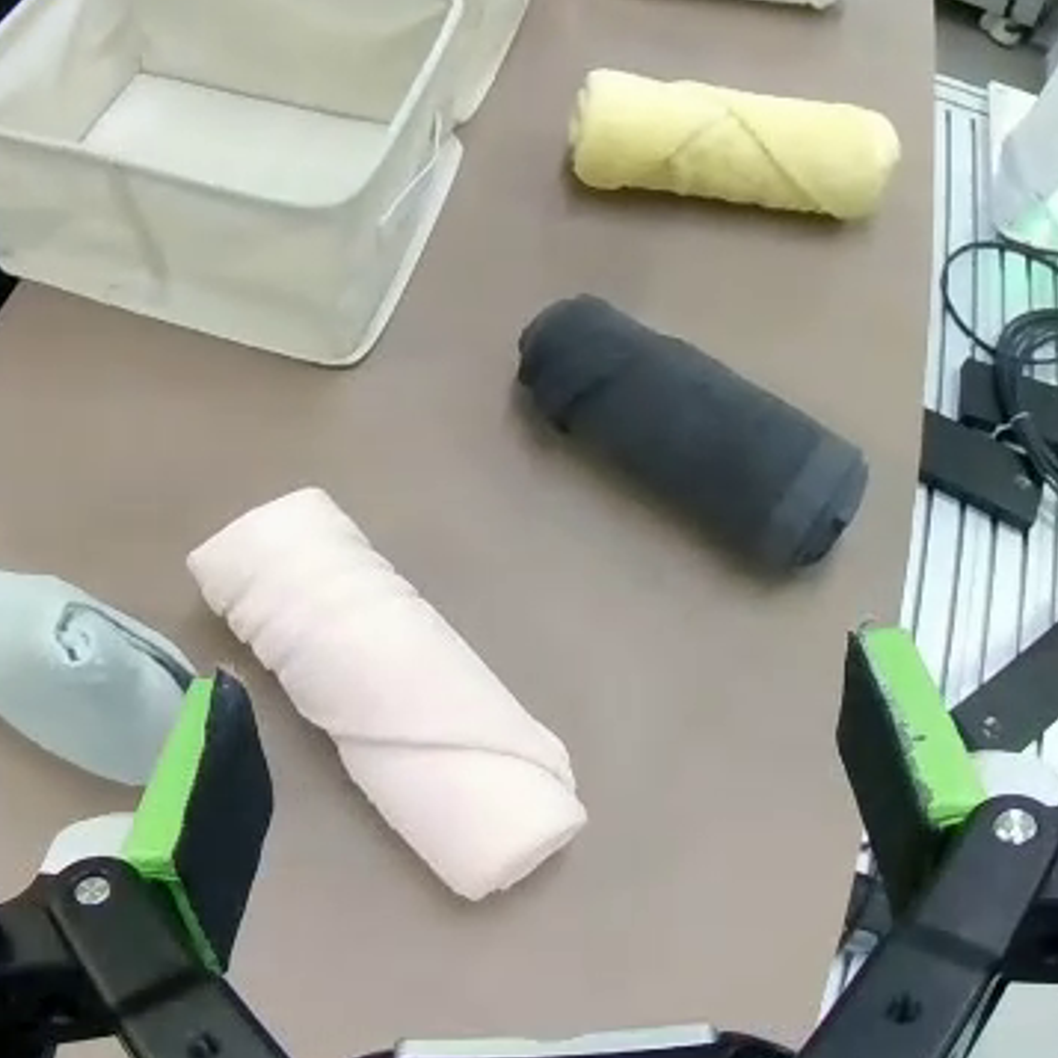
**Question:** Which half of the photo should I crop off to keep the yellow roll seen at x=807, y=155, left or right?
**Answer:** left

**Question:** Reading the picture upward from its lower edge, which comes last, the grey roll seen at x=727, y=451 or the yellow roll seen at x=807, y=155?
**Answer:** the yellow roll

**Question:** If y counts upward from the bottom of the image, does max(y of the grey roll seen at x=727, y=451, y of the yellow roll seen at x=807, y=155) equal the y of the grey roll seen at x=727, y=451?
**Answer:** no

